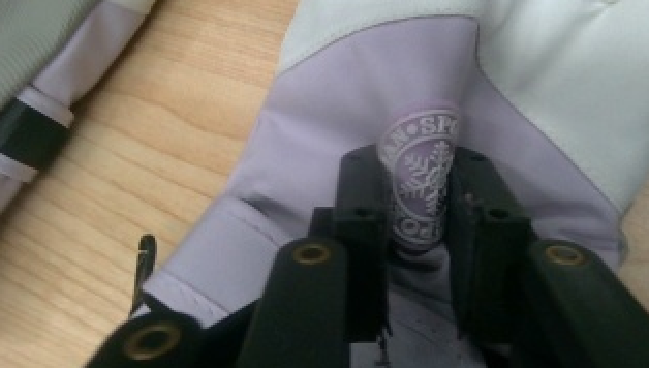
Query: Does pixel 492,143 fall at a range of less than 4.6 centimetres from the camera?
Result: Nope
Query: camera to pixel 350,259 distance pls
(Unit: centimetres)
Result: Seen from the camera, pixel 350,259 lies at a depth of 8 centimetres.
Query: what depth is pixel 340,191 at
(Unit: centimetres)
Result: The distance from the camera to pixel 340,191 is 8 centimetres.
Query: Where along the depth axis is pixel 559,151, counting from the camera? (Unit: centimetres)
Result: Along the camera's viewing axis, pixel 559,151 is 9 centimetres out.
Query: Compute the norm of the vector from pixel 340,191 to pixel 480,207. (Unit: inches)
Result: Pixel 340,191 and pixel 480,207 are 1 inch apart.
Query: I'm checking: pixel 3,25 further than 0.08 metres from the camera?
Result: Yep
